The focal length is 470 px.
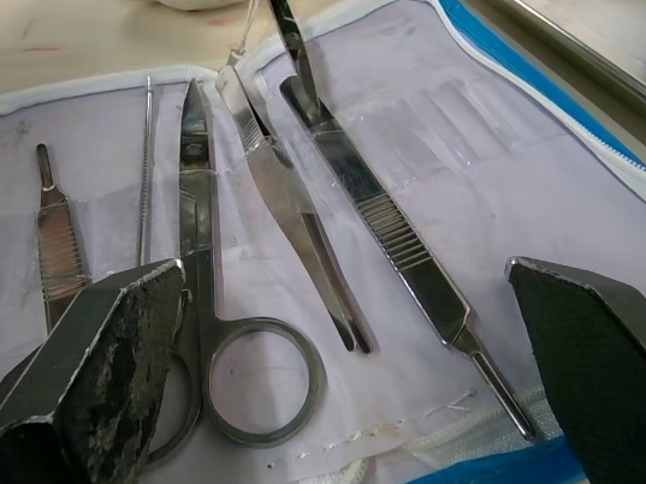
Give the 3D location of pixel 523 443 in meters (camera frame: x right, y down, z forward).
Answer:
(0.035, 0.036, 0.084)

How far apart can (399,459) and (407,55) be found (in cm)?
13.6

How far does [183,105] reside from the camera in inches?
6.18

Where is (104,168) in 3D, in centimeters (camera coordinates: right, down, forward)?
(-6.4, -2.1, 13.6)

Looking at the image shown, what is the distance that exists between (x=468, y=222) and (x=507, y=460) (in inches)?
2.14

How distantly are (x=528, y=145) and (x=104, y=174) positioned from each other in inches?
4.69

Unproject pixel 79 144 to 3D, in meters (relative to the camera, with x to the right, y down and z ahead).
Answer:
(-0.074, -0.030, 0.141)

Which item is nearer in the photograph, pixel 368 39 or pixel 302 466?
pixel 302 466

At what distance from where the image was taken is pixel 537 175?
0.124 metres

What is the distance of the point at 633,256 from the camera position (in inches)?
4.12

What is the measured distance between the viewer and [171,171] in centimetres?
13.2

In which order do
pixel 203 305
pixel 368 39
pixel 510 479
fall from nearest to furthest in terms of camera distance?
pixel 510 479 < pixel 203 305 < pixel 368 39

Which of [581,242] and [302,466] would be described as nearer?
[302,466]

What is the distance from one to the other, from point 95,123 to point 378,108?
91 mm

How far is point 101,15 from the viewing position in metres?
0.233

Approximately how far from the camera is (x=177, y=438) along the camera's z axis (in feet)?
0.275

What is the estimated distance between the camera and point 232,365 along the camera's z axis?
0.095 m

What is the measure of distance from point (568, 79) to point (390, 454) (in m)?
0.145

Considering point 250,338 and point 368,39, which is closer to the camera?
point 250,338

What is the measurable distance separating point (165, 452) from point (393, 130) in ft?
0.346

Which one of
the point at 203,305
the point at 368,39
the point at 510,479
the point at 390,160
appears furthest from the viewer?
the point at 368,39

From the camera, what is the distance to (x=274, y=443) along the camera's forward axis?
8.4 cm

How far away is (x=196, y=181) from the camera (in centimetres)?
13.0
